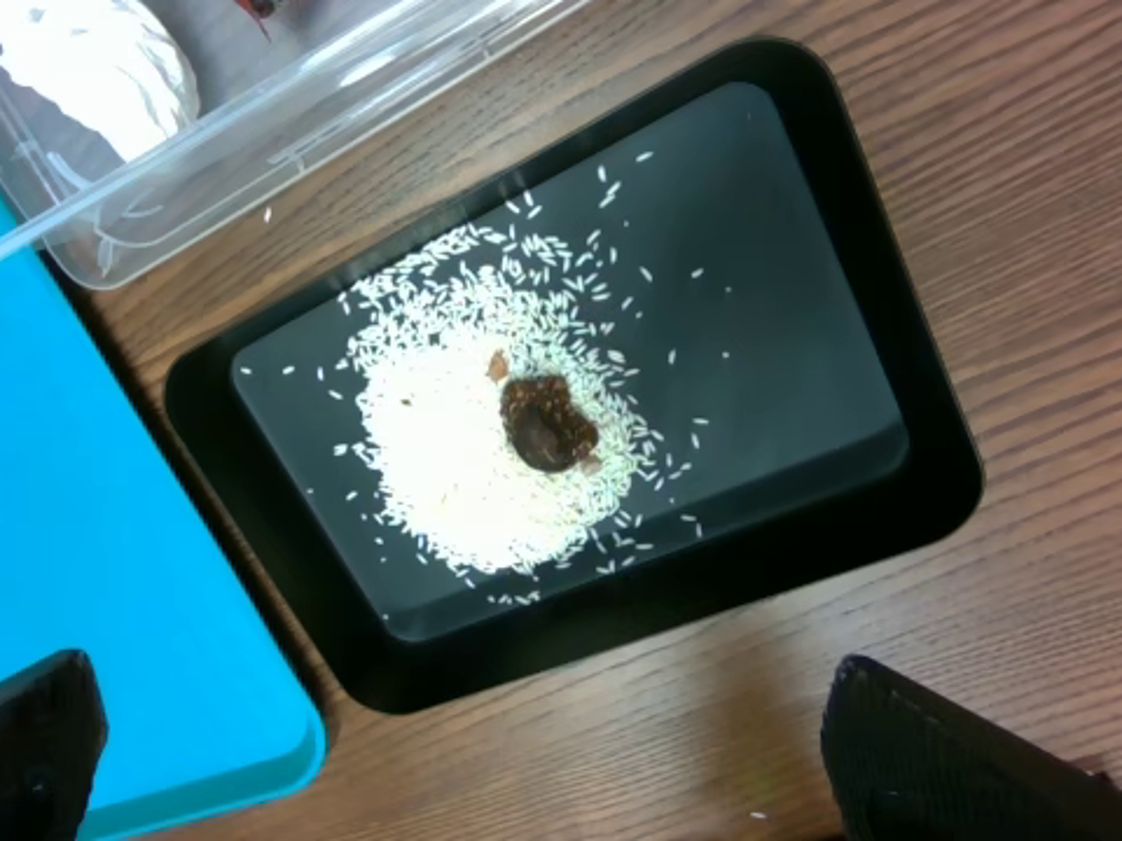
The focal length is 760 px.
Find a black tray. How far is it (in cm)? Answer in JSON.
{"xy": [835, 480], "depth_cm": 30.9}
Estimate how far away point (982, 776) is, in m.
0.067
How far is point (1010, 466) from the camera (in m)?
0.295
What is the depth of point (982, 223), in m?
0.269
